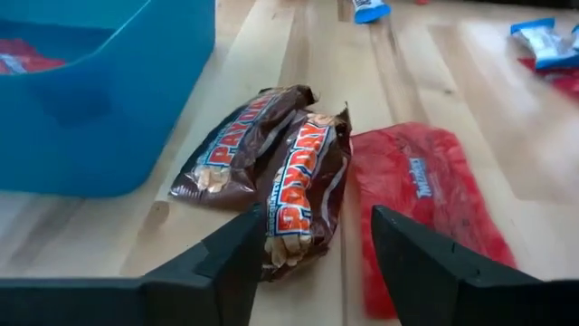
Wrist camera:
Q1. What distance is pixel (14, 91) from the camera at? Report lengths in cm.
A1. ~8.7cm

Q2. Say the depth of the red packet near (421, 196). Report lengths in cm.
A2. ~13.1cm

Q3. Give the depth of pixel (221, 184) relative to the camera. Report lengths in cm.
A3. ~12.7cm

